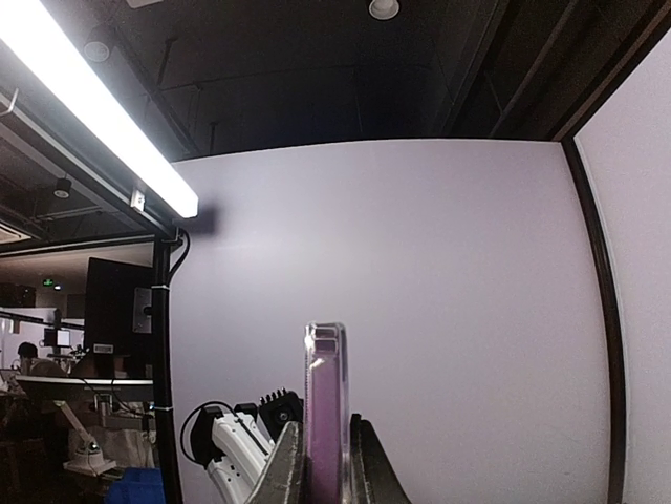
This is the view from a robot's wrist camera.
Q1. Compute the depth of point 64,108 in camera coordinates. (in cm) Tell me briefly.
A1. Looks like 31.4 centimeters.

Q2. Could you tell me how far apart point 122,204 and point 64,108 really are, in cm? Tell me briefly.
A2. Somewhere around 23.2 centimeters.

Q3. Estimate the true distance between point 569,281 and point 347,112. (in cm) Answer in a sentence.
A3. They're about 310.7 centimeters apart.

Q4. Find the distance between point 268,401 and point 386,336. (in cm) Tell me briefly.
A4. Around 43.6 centimeters.

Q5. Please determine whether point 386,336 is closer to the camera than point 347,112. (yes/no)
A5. Yes

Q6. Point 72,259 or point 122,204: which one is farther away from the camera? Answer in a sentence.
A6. Point 72,259 is further.

